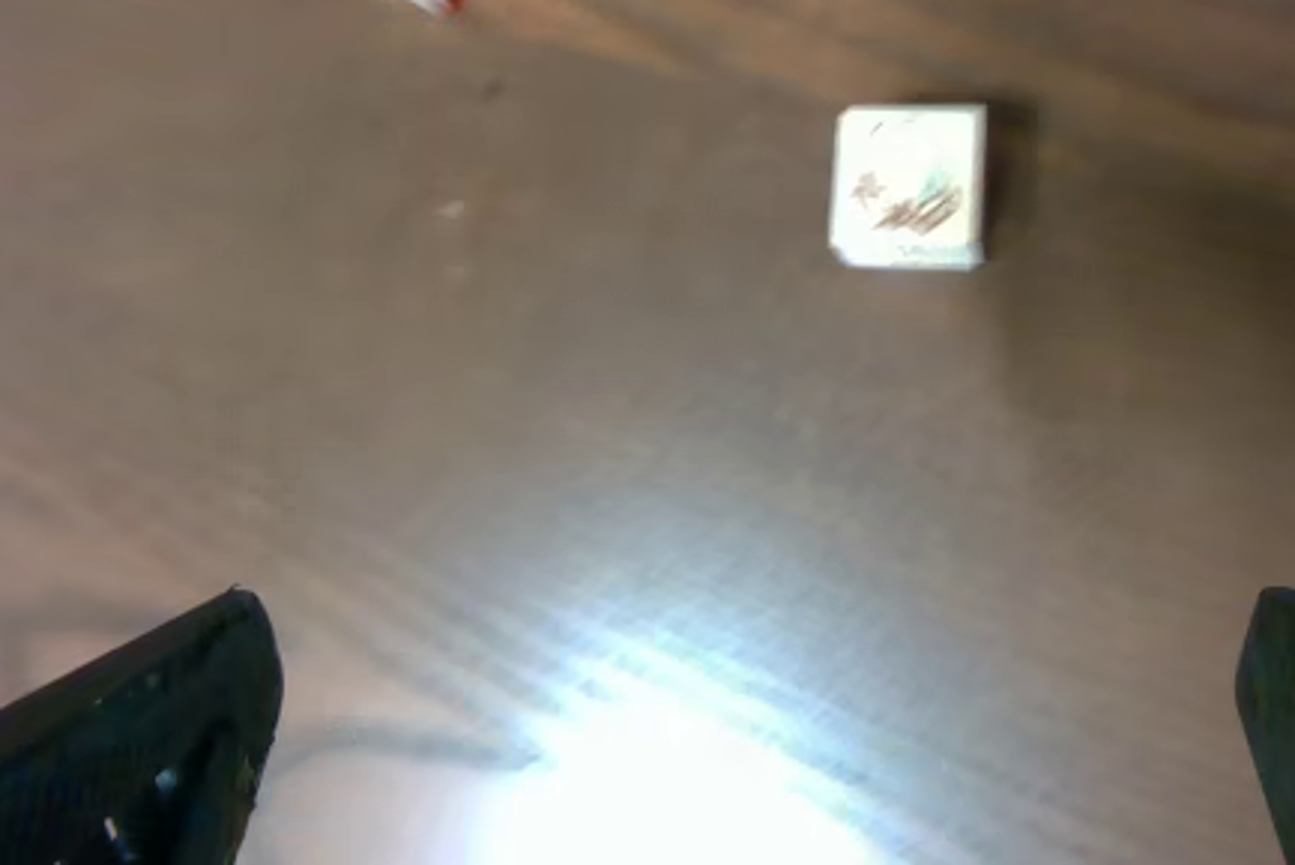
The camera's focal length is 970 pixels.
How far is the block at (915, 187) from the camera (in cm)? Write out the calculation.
Real size ≈ 3.1 cm
Edge pixels: (835, 187), (982, 187)
Size in pixels = 982 - 835 = 147 px
Depth = focal length * real size / size in pixels = 970 * 3.1 / 147 = 20.5 cm
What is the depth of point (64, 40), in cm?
31.8
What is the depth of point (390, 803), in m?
0.253
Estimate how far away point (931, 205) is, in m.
0.205
